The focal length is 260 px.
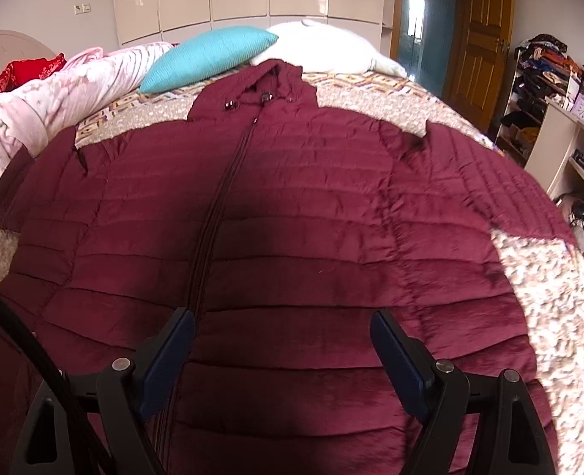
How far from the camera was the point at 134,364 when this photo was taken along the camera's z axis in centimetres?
6.3

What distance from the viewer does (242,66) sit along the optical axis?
0.765 metres

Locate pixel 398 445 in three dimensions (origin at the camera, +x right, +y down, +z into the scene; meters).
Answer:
(0.057, 0.108, 0.095)

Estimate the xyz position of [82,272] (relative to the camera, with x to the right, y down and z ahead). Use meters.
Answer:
(-0.179, 0.029, 0.168)

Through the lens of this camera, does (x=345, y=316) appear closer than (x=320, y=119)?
Yes

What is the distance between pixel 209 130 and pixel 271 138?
93 millimetres

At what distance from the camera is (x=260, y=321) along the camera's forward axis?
0.149 m

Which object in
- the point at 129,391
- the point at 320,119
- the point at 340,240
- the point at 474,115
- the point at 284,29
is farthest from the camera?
the point at 474,115

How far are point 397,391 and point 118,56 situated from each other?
1125 millimetres

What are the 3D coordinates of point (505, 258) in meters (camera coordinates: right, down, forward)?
(0.216, 0.020, 0.197)

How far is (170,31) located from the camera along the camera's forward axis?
1.403 meters

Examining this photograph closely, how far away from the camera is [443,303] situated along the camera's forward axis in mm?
153

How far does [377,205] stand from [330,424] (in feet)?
0.584

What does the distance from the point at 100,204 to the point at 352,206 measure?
0.261 meters

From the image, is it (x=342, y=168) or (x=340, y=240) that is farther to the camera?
(x=342, y=168)

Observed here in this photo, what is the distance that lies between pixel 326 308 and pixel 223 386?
0.250 feet

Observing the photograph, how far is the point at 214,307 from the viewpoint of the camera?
15.7cm

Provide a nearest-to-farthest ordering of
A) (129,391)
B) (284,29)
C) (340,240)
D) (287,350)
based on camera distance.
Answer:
(129,391), (287,350), (340,240), (284,29)

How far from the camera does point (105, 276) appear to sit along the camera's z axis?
16.7 cm

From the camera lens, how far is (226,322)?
148 millimetres

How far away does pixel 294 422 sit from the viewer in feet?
0.349

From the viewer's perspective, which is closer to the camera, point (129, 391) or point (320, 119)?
point (129, 391)

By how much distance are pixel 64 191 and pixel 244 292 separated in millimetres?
280
